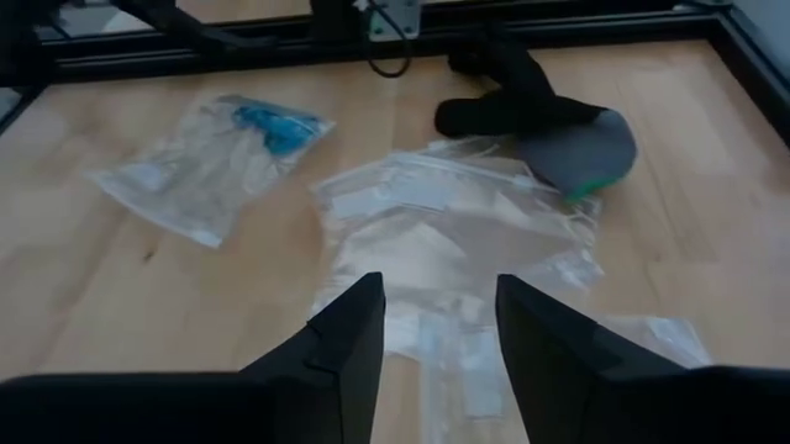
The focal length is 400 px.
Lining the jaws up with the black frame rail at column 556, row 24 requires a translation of 14.4 cm right and 10.1 cm up.
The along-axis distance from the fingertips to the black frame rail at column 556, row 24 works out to 34.3 cm.
